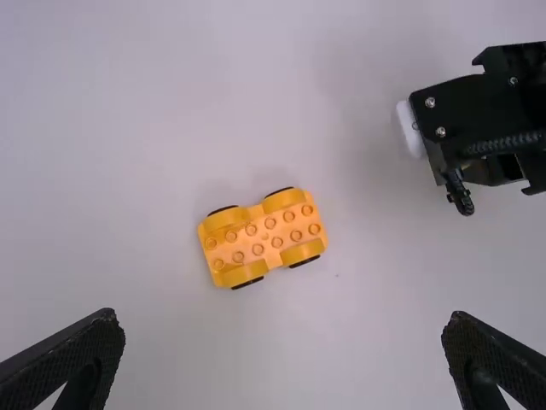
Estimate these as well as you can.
Estimate the real-world distance between pixel (334,308) and pixel (67,210). Report lengths in mm. Answer: 226 mm
is pixel (2,126) further away than 200 mm from cam Answer: Yep.
Is pixel (67,210) nearer to the point the photo was taken from than pixel (372,41)? Answer: Yep.
Guess how far pixel (334,308) is from the lens. Report lengths in mm. Answer: That's 274 mm.
